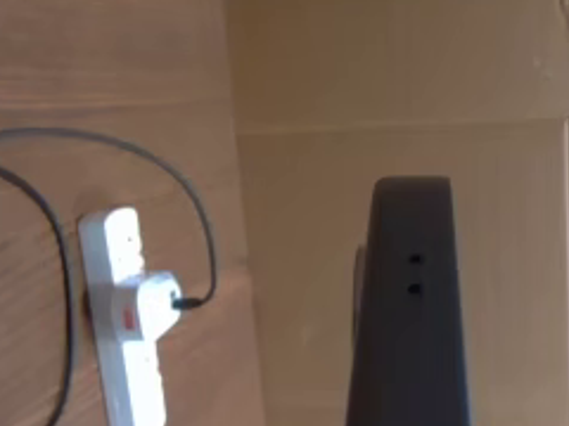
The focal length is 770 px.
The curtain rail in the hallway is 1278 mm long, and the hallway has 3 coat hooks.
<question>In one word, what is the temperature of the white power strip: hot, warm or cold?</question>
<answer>I can't tell, because a photo doesn't show how warm the power strip is.</answer>
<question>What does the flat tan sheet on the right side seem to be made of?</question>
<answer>It seems to be made of cardboard.</answer>
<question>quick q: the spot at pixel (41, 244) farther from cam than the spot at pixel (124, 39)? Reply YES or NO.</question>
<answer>NO.</answer>
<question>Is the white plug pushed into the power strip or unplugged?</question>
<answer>Pushed in</answer>
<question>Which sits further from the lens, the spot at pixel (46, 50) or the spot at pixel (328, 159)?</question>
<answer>The spot at pixel (328, 159).</answer>
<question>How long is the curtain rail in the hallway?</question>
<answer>The curtain rail in the hallway is 1278 mm long.</answer>
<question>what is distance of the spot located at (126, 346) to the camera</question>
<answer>Approx. 26.5 in.</answer>
